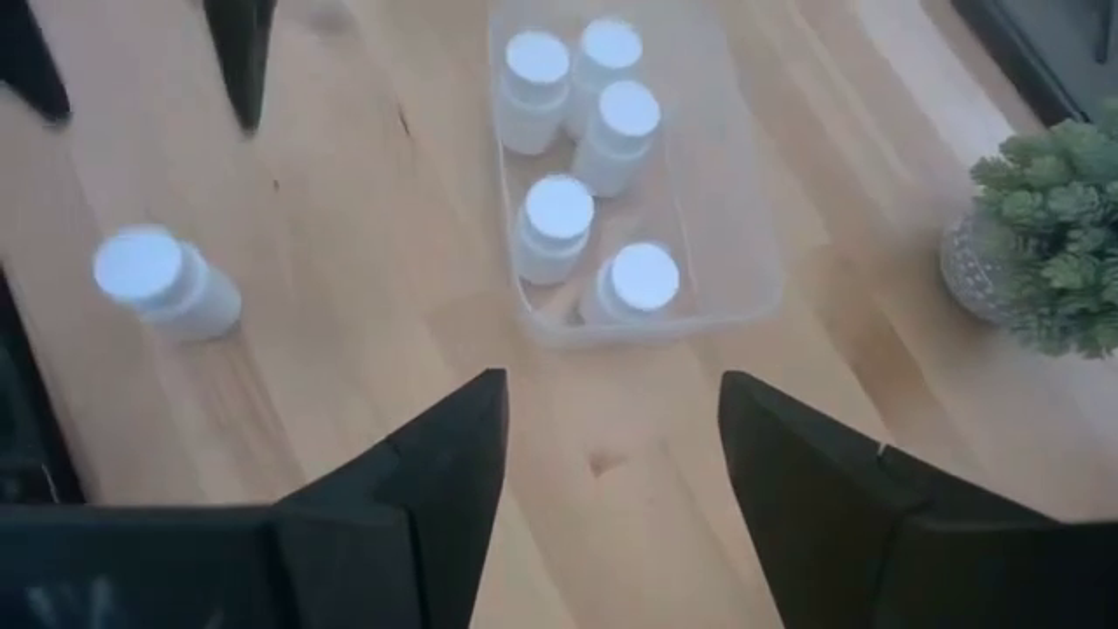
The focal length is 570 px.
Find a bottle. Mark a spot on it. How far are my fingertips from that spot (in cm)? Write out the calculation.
Where the fingertips would meet: at (612, 408), depth ≈ 10.9 cm
Bottle: at (152, 273), depth ≈ 25.0 cm
Ahead = object depth - fingertip depth = 25.0 - 10.9 = 14.1 cm
Right of the fingertips ≈ -19.1 cm
Down from the fingertips ≈ -3.6 cm
Total distance = √(ahead² + right² + down²) = √(14.1² + (-19.1)² + (-3.6)²) = 24.0 cm
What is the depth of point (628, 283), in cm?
29.4
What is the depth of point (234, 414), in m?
0.306
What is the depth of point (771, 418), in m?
0.084
